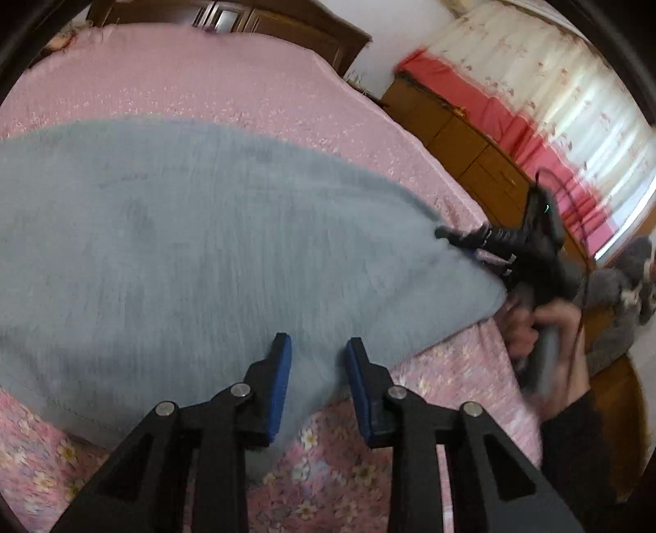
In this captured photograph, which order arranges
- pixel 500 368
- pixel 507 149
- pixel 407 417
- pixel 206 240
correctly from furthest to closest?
pixel 507 149, pixel 500 368, pixel 206 240, pixel 407 417

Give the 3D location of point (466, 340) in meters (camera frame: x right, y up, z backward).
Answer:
(0.126, -0.058, -0.188)

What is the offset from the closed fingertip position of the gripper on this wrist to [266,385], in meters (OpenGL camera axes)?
(-0.020, -0.006, 0.047)

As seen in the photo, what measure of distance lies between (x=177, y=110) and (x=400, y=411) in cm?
38.4

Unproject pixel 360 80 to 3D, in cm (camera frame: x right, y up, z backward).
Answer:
(33.9, 170.4, -169.1)

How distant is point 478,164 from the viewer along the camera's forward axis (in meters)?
1.369

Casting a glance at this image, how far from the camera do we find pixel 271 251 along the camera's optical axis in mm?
146

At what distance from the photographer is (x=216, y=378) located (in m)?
0.097

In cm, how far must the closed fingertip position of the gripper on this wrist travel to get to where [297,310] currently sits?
2.1

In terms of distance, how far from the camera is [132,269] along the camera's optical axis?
104mm

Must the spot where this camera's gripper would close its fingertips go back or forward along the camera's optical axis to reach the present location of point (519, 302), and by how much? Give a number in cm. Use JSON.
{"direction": "forward", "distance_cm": 6.9}

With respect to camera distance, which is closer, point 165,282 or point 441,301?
point 165,282

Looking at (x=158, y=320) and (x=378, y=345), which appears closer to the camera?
(x=158, y=320)

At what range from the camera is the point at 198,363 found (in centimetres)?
9.7

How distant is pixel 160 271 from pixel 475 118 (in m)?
2.167

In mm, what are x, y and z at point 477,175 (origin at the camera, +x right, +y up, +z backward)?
(1073, 686, -1389)

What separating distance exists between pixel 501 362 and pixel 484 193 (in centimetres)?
162.5

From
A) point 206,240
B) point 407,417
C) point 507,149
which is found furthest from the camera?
point 507,149

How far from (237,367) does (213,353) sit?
1.2cm

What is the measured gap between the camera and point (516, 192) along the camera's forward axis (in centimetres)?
118.0

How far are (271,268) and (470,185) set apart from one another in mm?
1793

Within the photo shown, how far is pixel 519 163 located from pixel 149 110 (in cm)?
201.9

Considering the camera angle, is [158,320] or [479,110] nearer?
[158,320]

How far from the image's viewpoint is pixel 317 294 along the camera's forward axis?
0.142 m

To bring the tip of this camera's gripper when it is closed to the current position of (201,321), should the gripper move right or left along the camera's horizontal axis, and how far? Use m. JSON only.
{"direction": "left", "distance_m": 0.057}

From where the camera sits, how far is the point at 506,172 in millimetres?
1217

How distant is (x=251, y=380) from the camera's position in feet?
0.284
